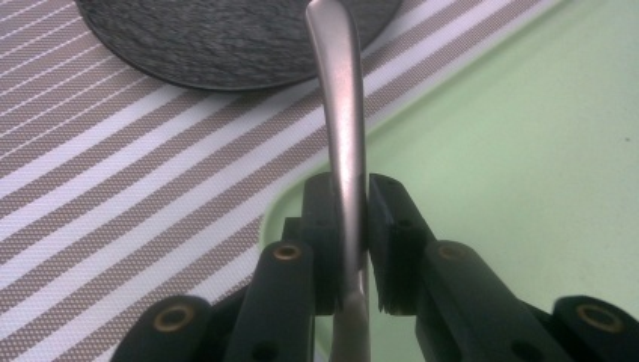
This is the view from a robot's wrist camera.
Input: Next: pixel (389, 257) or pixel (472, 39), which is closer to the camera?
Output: Pixel (389, 257) sits closer.
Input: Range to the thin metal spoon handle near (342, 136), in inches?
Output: It's roughly 3.7 inches from the lens.
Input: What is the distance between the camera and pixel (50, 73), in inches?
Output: Looks like 7.8 inches.
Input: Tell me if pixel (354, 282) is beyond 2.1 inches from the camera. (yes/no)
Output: yes
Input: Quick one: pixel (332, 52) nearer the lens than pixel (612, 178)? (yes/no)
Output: yes
